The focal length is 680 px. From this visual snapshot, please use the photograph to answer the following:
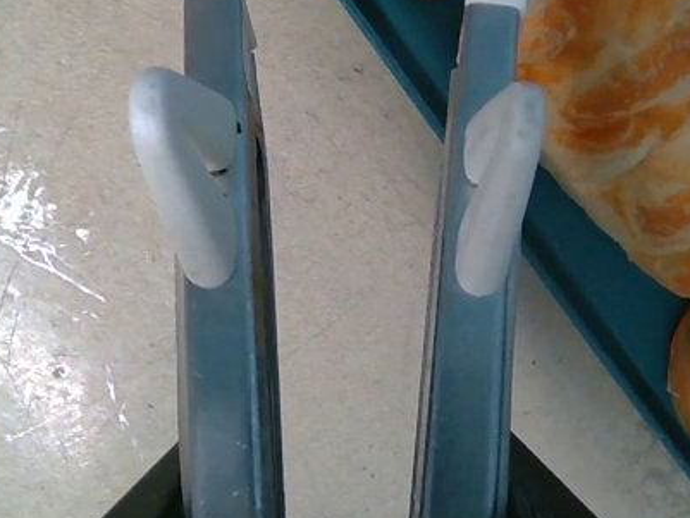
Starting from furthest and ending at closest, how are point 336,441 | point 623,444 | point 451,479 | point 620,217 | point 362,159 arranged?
point 623,444, point 336,441, point 362,159, point 620,217, point 451,479

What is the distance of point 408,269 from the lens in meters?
0.208

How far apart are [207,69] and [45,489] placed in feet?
0.566

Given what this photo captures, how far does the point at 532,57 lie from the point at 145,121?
11.8 centimetres

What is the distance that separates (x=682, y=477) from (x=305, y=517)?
13.8 cm

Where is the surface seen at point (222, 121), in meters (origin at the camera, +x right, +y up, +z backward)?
(-0.013, 0.015, -0.072)

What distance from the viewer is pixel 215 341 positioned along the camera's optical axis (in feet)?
0.242

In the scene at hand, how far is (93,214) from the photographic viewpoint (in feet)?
0.613

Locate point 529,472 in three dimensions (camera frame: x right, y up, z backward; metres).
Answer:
(0.021, -0.024, -0.077)

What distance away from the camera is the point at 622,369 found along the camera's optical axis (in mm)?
225

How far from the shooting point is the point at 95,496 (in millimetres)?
209

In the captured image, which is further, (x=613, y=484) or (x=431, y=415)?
(x=613, y=484)

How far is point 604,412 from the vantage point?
235 mm

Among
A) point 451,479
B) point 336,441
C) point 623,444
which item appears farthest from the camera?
point 623,444

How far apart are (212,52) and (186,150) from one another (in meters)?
0.020

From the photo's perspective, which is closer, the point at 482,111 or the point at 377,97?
the point at 482,111

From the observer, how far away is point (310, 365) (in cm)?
21.0

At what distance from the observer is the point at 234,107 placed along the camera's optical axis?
78 millimetres

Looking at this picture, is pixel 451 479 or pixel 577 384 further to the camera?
pixel 577 384

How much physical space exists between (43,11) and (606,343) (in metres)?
0.195

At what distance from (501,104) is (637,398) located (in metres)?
0.180

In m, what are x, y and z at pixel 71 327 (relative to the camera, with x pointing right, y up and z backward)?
(-0.079, -0.020, -0.194)

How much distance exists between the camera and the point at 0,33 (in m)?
0.171
